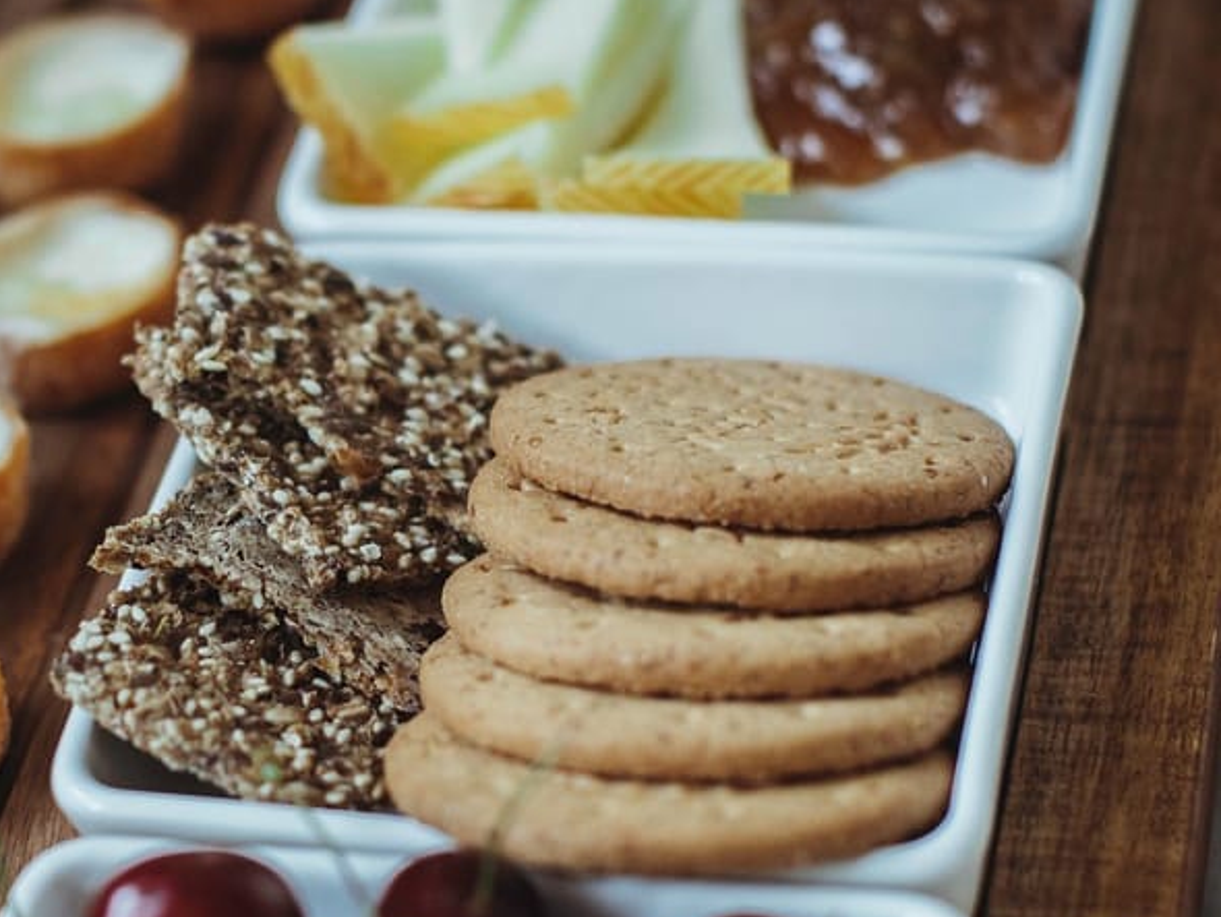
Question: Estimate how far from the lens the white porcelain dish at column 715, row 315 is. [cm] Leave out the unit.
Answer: 52.7

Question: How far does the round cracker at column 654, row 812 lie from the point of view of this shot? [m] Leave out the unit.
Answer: 0.438

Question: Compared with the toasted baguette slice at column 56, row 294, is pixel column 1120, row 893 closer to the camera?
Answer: yes

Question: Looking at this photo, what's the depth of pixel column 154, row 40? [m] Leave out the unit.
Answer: 0.609

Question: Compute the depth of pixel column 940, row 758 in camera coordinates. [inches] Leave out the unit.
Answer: 17.9

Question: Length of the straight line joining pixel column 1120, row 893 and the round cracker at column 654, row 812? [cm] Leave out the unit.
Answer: 6.1

